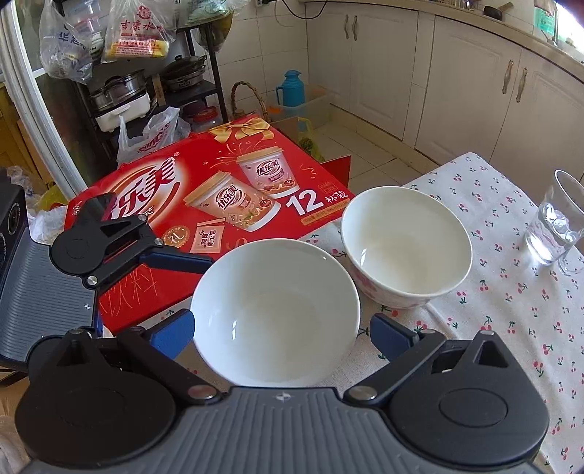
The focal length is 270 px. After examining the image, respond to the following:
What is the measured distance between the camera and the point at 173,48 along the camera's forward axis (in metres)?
1.02

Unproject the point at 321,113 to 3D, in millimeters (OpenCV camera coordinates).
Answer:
(178, -724, 1480)

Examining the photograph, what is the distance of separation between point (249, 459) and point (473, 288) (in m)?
0.26

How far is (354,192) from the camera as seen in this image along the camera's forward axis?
1.17 metres

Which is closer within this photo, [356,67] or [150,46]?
[150,46]

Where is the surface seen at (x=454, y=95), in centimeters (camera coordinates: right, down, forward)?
(65.5, -57.7, 84.3)

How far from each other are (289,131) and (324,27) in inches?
34.30

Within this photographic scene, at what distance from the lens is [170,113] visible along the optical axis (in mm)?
767

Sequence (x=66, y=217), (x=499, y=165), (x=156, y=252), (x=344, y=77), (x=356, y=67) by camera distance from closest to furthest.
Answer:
(x=156, y=252), (x=66, y=217), (x=499, y=165), (x=356, y=67), (x=344, y=77)

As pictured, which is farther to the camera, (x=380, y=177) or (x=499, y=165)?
(x=380, y=177)

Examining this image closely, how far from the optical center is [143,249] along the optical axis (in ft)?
0.57

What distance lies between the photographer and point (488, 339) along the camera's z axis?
0.231 feet

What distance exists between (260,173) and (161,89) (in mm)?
897

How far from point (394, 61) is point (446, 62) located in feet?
0.90

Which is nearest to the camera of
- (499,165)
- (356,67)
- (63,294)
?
(63,294)

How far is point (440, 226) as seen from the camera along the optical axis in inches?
8.42

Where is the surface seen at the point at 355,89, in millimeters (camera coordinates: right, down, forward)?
(351, -807, 1303)

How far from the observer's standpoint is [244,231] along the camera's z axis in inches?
12.15

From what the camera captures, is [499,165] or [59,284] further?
[499,165]

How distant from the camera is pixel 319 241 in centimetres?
25.9

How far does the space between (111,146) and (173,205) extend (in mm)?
857

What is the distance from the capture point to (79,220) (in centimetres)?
33.7

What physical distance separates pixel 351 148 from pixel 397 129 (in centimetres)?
27.7
